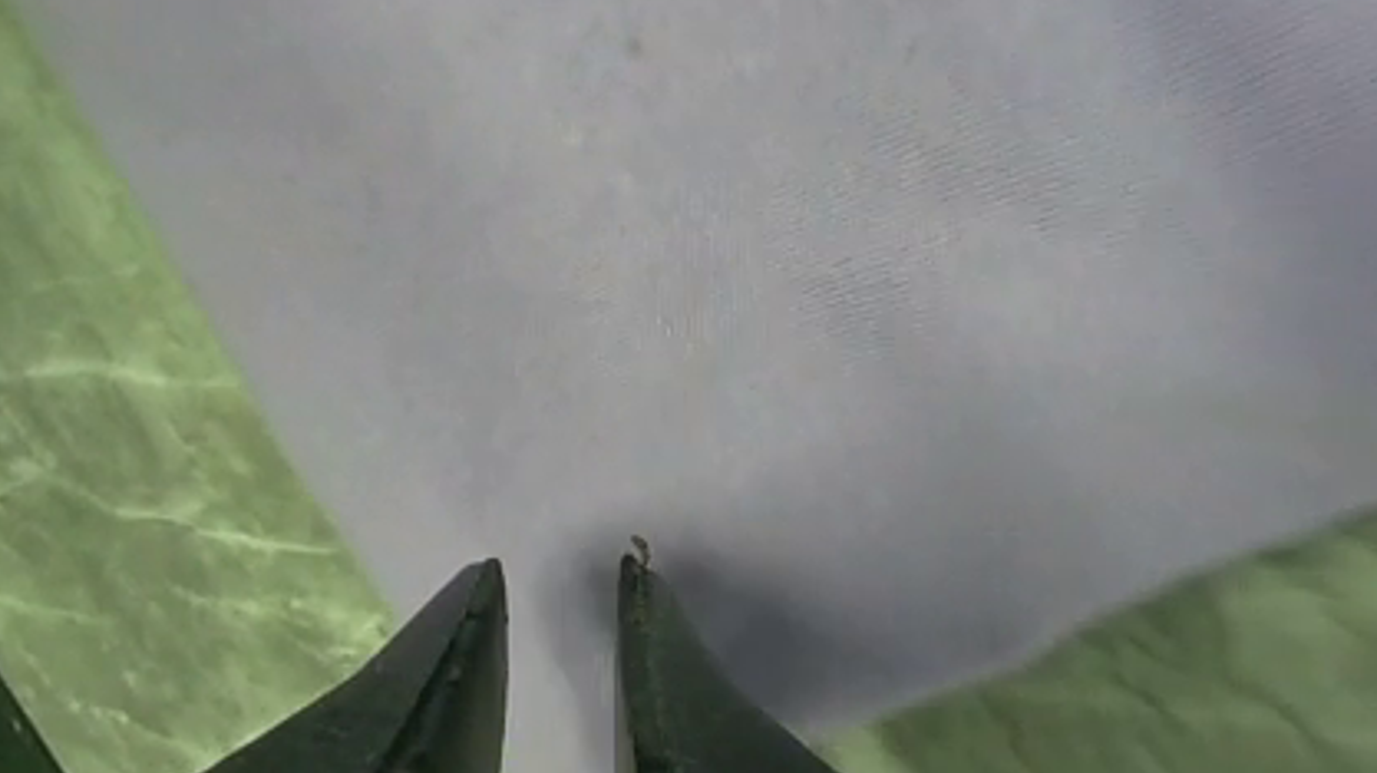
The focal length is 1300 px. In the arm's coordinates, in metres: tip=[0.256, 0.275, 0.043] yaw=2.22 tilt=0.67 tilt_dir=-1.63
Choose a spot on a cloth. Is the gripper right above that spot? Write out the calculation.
Cloth: pixel (955, 143)
Spot straight below the gripper: (661, 508)
Error right in the picture ≈ 0.034 m
Error up in the picture ≈ 0.052 m
Picture right, in the arm's axes = (cos(yaw), sin(yaw)) = (cos(2.22), sin(2.22)) = (-0.605, 0.797)
Picture up, in the arm's axes = (-sin(yaw), cos(yaw)) = (-0.797, -0.605)
Move = error right × picture right + error up × picture up = 0.034 × (-0.605, 0.797) + 0.052 × (-0.797, -0.605) = (-0.062, -0.004) m
Target = tip + move = (0.256, 0.275) + (-0.062, -0.004) = (0.194, 0.271) m
Distance to move = √((-0.062)² + (-0.004)²) = 0.062 m
Lined up (within 0.02 m)? 0.062 ≥ 0.02, so no
